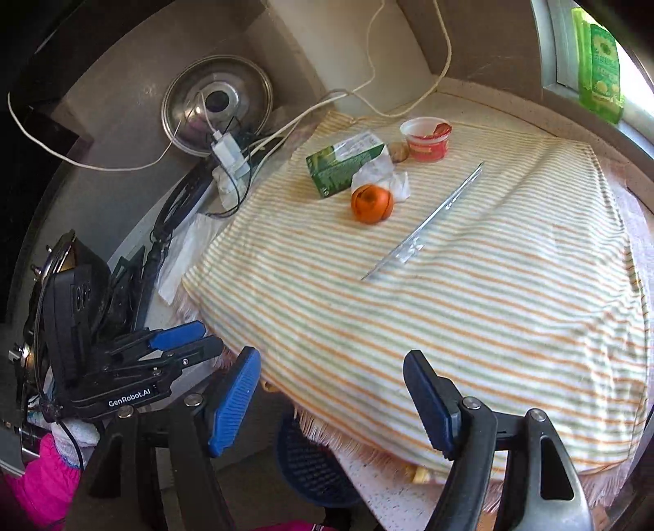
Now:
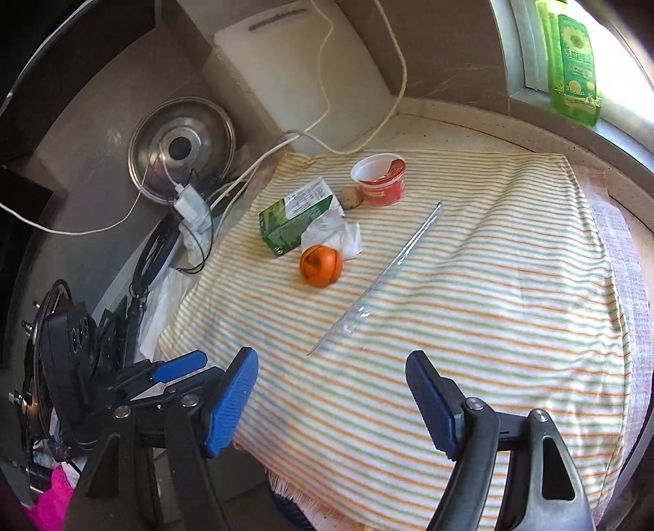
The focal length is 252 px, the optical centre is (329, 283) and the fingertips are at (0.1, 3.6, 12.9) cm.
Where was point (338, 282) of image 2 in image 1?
[389, 220]
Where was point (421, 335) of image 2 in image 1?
[473, 266]
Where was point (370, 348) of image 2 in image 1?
[424, 276]
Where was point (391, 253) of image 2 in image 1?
[438, 200]
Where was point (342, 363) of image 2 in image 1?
[396, 290]
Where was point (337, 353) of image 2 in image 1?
[389, 281]
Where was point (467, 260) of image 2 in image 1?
[509, 211]
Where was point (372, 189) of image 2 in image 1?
[421, 144]
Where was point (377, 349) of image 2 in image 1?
[432, 277]
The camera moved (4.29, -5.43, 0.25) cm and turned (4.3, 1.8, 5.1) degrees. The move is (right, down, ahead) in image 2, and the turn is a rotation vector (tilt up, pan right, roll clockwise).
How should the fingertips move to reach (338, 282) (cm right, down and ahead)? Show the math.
Same point in image 1: (389, 220)
Lens distortion: small
Without the rotation = (389, 220) rotated by (-4.3, -1.8, -5.1) degrees = (375, 235)
Disparity in y = 235 − 282 = -47 px
Pixels from centre = 235 − 283 = -48 px
Depth = (focal length × move down − pixels from centre × move ahead) ÷ disparity = (252 × (-5.43) − (-48) × 0.25) ÷ (-47) = (-1368.36 − (-12)) ÷ (-47) = -1356.36 ÷ (-47) = 28.9 cm
Right of the camera = (x − centre x) × depth ÷ focal length = (338 − 329) × 28.9 ÷ 252 = 1.0 cm
Down from the camera = (y − centre y) × depth ÷ focal length = (282 − 283) × 28.9 ÷ 252 = -0.1 cm
From the fingertips = (right, down, depth) − fingertips = (1.0, -0.1, 28.9) − (0.1, 3.6, 12.9) = (0.9, -3.7, 16.0) cm
Is that point where the fingertips would close? no
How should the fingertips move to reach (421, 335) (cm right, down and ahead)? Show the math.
Same point in image 1: (473, 266)
Lens distortion: too large to triangulate
Depth by eye ≈ 20.1 cm
Right of the camera ≈ 7.8 cm
Down from the camera ≈ 4.4 cm
From the fingertips = (right, down, depth) − fingertips = (7.8, 4.4, 20.1) − (0.1, 3.6, 12.9) = (7.7, 0.8, 7.2) cm
Is that point where the fingertips would close? no
